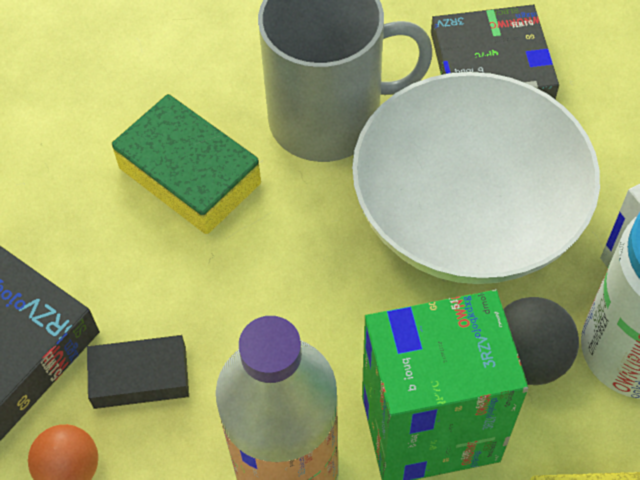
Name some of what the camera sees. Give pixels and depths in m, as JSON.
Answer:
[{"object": "sponge", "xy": [187, 163], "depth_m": 0.777}, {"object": "ball", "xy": [63, 454], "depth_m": 0.661}]

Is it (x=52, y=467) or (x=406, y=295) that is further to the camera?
(x=406, y=295)

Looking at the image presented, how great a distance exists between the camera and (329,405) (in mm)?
568

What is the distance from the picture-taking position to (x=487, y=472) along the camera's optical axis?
0.69m

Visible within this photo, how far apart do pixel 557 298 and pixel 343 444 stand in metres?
0.18

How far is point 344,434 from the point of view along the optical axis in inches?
27.88

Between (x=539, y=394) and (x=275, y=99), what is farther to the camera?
(x=275, y=99)

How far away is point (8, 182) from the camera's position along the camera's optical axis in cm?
81.1

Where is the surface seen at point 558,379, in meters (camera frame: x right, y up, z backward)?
(0.157, -0.092, -0.724)

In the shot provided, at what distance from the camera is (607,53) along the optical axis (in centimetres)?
86.1

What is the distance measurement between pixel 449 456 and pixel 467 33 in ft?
1.13

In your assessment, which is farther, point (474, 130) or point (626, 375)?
point (474, 130)

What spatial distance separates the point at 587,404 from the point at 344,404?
158 mm

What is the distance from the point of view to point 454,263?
2.495ft

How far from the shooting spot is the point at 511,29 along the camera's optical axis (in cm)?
84.8

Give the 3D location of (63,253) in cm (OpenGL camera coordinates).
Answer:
(-18.2, -1.0, -78.0)

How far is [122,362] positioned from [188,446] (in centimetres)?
7.0

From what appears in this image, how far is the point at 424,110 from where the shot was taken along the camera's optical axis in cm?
79.6
